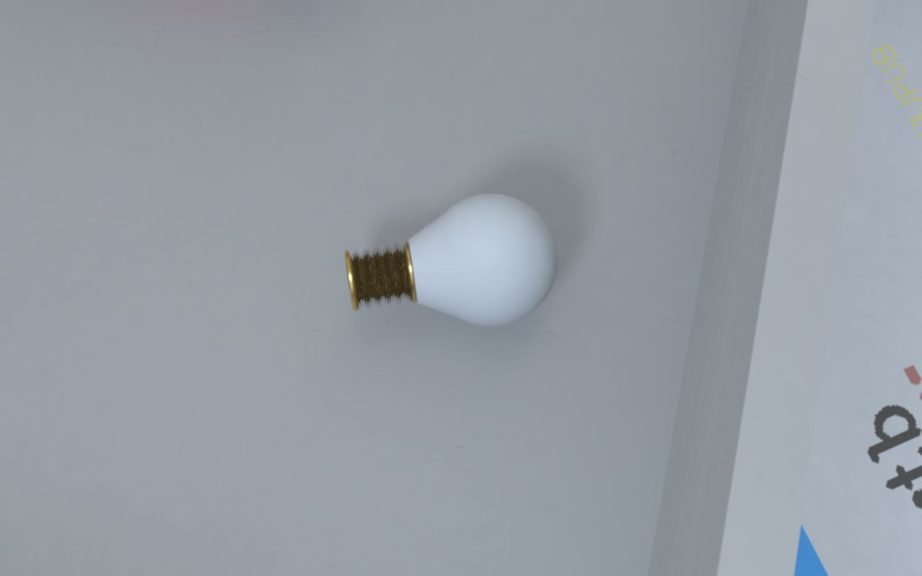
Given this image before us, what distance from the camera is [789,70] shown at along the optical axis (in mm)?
251

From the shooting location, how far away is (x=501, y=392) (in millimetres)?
343

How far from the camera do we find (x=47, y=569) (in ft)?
1.08

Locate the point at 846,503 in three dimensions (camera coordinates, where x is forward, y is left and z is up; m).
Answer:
(0.337, -0.084, -0.047)

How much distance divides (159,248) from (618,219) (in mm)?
105

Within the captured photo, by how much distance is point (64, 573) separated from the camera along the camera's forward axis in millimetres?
328

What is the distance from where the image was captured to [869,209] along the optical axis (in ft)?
1.19

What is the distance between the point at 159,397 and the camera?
0.34 meters

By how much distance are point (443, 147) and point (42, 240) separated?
0.310ft

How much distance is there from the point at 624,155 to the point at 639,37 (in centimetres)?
3.2

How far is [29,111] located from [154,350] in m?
0.07

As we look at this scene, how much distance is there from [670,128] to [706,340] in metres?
0.08

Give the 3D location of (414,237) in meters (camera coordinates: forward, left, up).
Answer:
(0.335, 0.010, 0.011)

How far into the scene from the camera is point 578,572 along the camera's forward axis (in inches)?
12.94

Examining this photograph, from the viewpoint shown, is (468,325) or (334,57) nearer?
(468,325)

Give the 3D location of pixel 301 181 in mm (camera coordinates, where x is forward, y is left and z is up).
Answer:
(361, 37, 25)

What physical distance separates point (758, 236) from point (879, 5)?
0.522 feet

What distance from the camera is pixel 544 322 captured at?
1.144 feet

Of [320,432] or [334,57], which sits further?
[334,57]

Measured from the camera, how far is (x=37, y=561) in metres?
0.33
